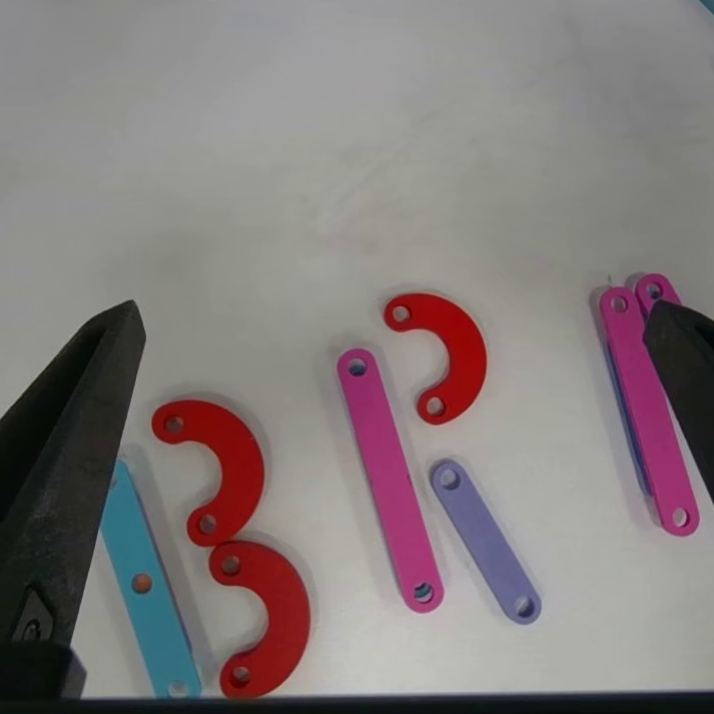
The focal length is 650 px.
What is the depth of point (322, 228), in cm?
34.3
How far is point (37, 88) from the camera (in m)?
0.346
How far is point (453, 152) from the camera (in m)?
0.357
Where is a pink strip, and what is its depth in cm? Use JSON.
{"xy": [358, 367], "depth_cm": 32.9}
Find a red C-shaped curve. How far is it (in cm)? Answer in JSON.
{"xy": [188, 420], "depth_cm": 31.5}
